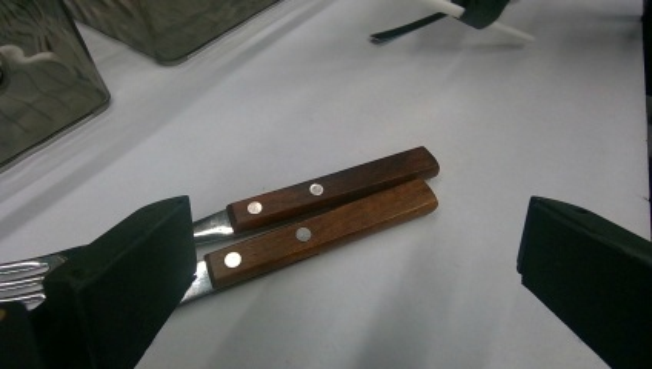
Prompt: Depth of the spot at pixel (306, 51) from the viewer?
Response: 0.22 m.

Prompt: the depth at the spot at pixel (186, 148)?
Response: 0.16 m.

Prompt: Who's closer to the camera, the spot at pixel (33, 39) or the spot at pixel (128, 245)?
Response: The spot at pixel (128, 245).

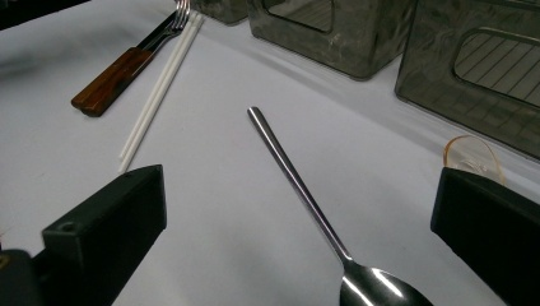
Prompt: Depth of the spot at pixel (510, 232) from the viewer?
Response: 0.06 m.

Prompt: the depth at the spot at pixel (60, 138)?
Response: 0.23 m.

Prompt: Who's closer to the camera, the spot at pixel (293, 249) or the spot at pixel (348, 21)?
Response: The spot at pixel (293, 249).

